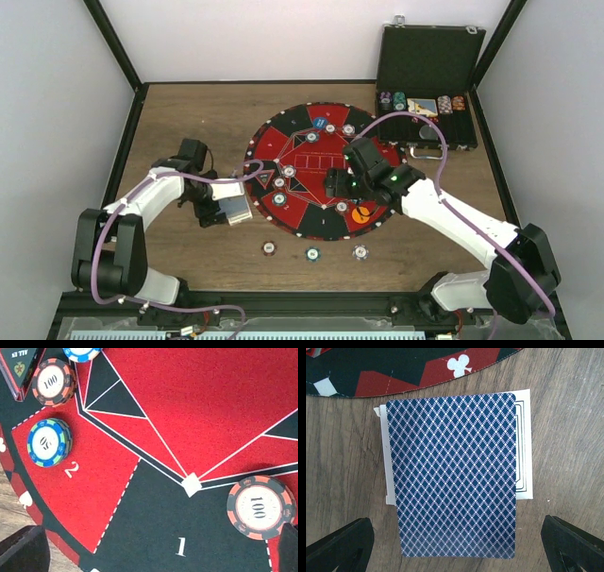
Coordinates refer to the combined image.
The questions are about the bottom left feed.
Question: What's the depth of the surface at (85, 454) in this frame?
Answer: Roughly 26 cm

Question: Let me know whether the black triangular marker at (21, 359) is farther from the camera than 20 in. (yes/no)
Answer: No

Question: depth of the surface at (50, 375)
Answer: Roughly 26 cm

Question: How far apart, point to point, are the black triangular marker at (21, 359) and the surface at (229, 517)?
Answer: Roughly 23 cm

